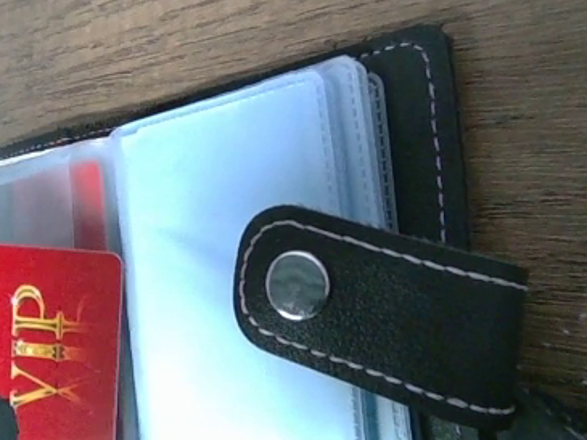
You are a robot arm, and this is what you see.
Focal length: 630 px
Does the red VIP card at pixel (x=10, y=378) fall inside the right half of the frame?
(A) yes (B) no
B
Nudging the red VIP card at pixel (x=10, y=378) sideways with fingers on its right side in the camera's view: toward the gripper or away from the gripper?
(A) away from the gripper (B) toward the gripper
A
